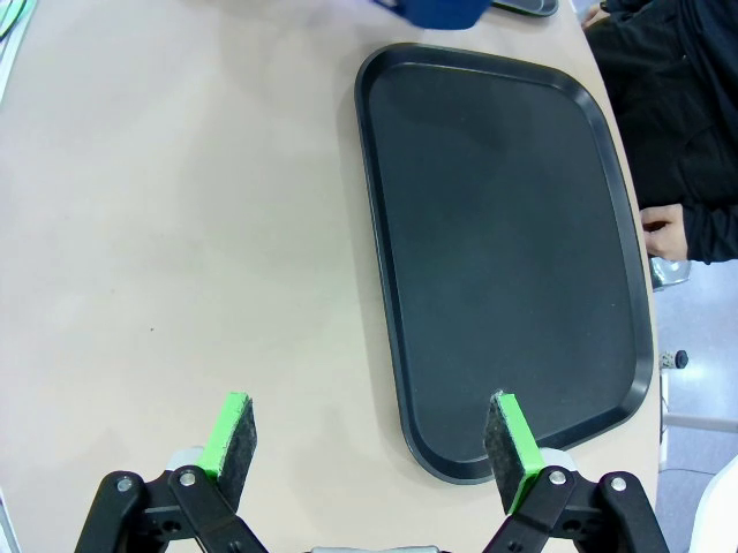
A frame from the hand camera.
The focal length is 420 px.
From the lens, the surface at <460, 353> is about 29.3 centimetres away.
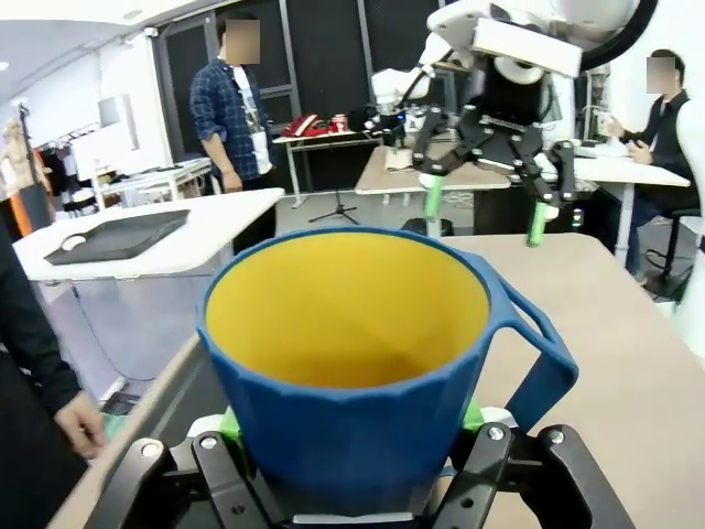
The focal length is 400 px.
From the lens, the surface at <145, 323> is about 228.9 centimetres away.
